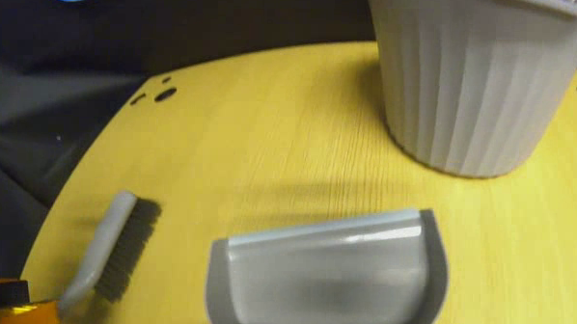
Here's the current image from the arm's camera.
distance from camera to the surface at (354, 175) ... 12.4 inches
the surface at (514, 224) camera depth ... 8.9 inches
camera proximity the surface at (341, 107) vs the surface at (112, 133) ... The surface at (341, 107)
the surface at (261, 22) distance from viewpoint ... 19.4 inches
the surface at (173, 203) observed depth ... 14.1 inches
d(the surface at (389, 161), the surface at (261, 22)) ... 14.5 inches
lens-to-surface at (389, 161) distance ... 12.4 inches
